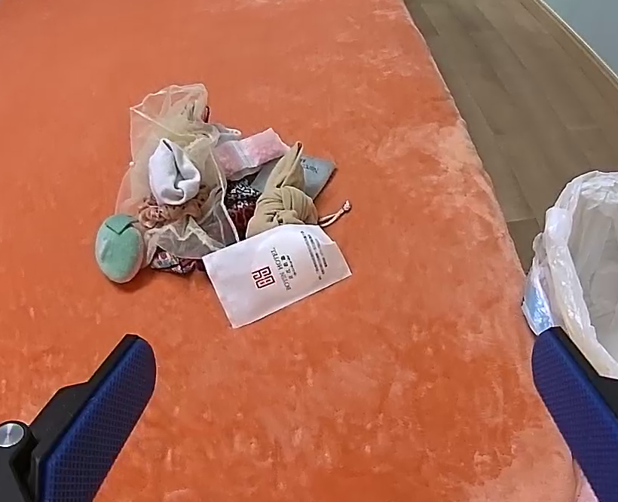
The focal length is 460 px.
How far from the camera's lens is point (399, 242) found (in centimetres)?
42.0

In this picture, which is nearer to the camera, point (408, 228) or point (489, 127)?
point (408, 228)

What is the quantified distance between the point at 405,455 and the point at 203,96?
0.378 m

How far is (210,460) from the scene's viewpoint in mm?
321

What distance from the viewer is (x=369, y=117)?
53.7cm

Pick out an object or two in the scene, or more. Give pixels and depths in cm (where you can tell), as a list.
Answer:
- sheer mesh bag (174, 131)
- flat white paper packet (273, 275): 38.4 cm
- white sock (178, 172): 42.2 cm
- knotted tan stocking (281, 203): 41.1 cm

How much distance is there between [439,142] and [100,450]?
1.595ft

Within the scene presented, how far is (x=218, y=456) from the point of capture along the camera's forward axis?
0.323 meters

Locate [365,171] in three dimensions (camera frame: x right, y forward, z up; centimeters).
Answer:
(6.0, 48.2, 8.4)

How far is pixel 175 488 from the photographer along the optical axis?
1.016ft

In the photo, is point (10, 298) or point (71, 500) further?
point (10, 298)

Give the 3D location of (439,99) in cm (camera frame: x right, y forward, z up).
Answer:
(16.9, 56.1, 19.4)

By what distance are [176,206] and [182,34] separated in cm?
50.7

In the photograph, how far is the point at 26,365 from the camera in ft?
1.275

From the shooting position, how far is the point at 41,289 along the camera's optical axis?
1.466ft

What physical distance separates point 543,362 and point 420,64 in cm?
59.9

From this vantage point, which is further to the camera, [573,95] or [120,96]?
[573,95]

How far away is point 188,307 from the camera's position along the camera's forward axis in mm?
411
